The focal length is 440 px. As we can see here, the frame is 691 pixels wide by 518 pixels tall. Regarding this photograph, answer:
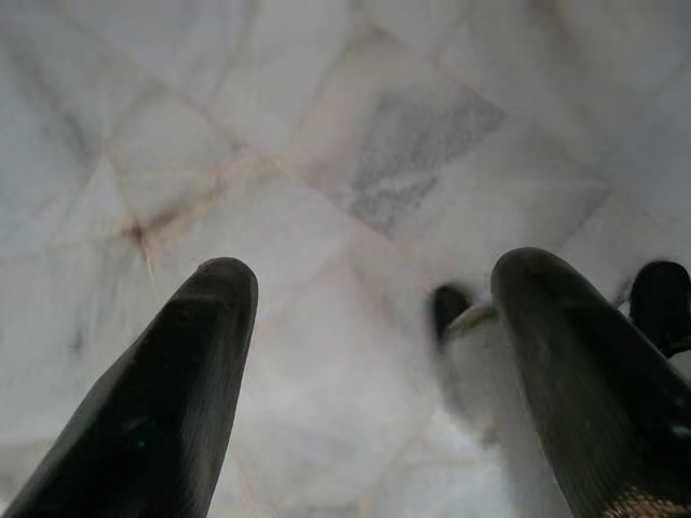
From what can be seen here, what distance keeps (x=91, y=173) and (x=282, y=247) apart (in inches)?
13.79

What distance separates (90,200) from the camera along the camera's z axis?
0.719 m

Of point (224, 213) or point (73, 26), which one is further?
point (73, 26)

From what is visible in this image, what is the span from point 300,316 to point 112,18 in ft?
2.052

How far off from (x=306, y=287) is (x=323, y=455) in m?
0.257

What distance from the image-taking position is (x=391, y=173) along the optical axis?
2.119 feet

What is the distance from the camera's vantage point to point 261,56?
26.55 inches

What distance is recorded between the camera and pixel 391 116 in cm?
64.6

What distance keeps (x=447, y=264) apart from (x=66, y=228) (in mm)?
620

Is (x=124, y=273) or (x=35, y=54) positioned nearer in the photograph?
(x=124, y=273)

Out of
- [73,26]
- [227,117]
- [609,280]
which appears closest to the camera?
[609,280]

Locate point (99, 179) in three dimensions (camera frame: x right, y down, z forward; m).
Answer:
(-0.405, -0.130, 0.717)

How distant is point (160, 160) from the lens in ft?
2.289

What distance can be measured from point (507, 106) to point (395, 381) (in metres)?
0.430

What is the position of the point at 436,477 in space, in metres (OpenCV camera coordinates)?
(0.131, 0.320, 0.640)

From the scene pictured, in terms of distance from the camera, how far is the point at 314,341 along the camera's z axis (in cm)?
66.4

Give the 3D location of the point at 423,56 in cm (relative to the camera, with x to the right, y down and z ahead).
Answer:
(11.2, -29.6, 64.1)

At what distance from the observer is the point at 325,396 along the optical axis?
0.663 meters

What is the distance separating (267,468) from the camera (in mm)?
680

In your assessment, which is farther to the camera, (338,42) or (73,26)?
(73,26)

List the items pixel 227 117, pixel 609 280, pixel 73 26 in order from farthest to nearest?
1. pixel 73 26
2. pixel 227 117
3. pixel 609 280

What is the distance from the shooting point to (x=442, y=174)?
0.636m

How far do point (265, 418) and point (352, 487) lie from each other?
168mm
